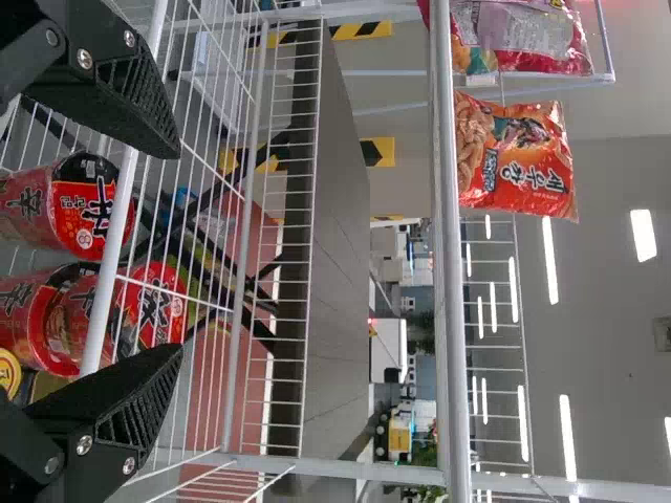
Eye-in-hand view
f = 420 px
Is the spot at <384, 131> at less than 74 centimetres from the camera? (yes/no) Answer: no
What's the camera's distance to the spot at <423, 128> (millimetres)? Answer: 1731 millimetres
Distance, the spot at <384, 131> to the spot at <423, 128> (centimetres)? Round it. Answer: 16 centimetres
